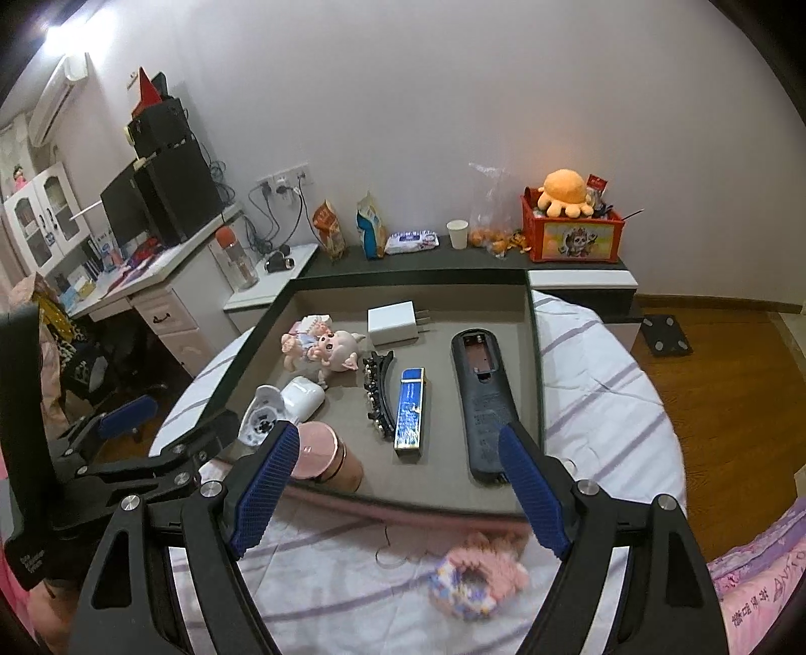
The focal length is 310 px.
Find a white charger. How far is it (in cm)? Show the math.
Location: (396, 325)
Edge pixels: (368, 329), (415, 319)
Size in the image = sqrt((415 - 368)**2 + (329 - 319)**2) = 48 px
Real size ~ 5.0 cm
Distance = focal length * real size / size in the image = 310 * 5.0 / 48 = 32.3 cm
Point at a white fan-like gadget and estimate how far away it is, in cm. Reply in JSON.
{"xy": [282, 406], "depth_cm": 24.7}
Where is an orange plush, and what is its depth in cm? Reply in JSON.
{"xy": [564, 190], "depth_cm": 76.5}
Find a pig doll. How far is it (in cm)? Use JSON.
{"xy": [323, 348], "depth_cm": 29.1}
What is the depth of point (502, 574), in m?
0.143
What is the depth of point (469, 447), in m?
0.223
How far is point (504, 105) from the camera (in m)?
0.743
